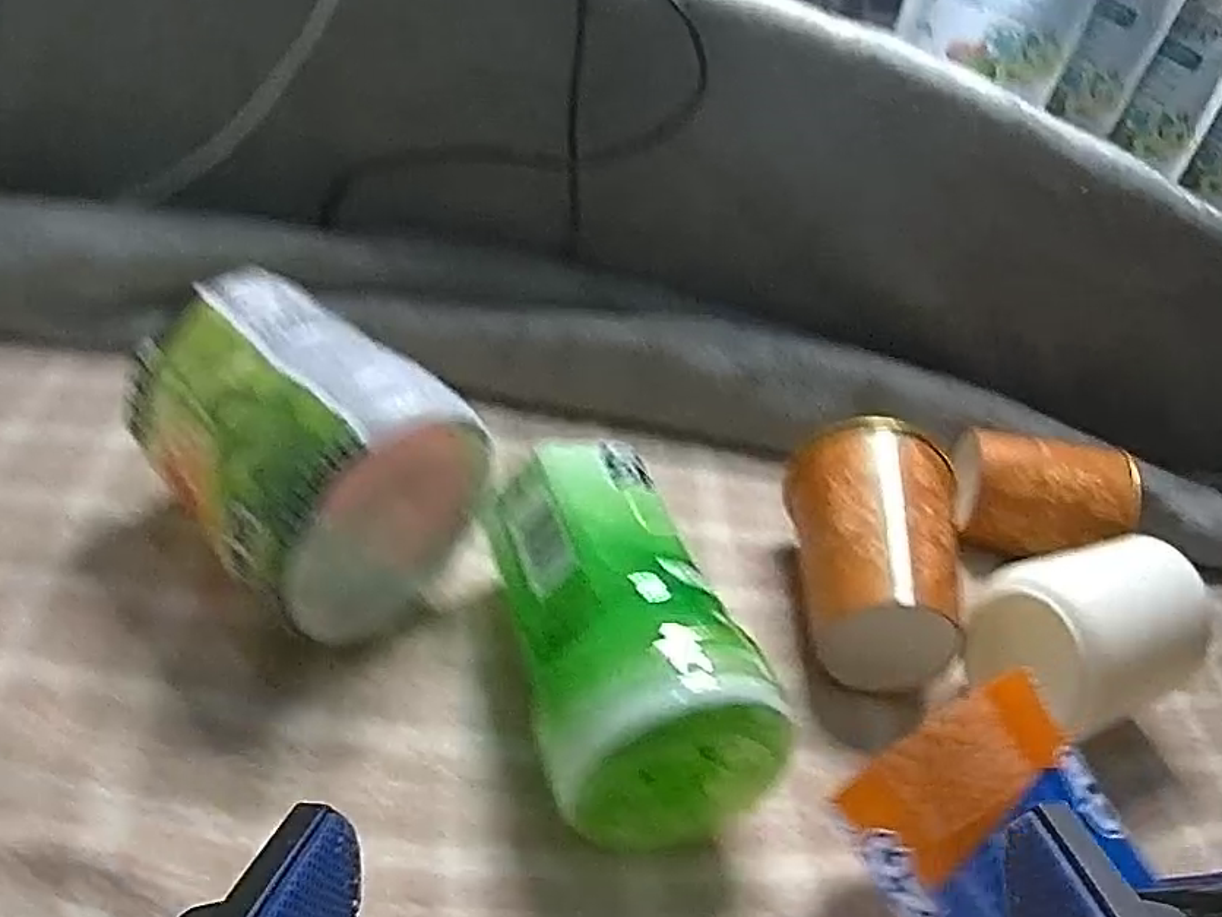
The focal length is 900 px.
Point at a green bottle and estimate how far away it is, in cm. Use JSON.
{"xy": [664, 726], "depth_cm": 21.0}
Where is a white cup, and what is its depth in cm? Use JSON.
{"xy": [1110, 626], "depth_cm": 29.6}
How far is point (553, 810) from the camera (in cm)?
24.8
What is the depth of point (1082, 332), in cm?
46.5
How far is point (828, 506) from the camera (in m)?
0.329
